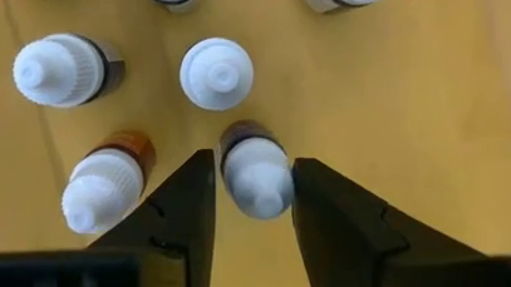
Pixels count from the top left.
Question: The food coloring bottles near (x=217, y=74) left of the gripper? Yes or no?
Answer: yes

Question: what is distance of the food coloring bottles near (x=217, y=74) to the camera
Use millimeters. Number only.
Answer: 86

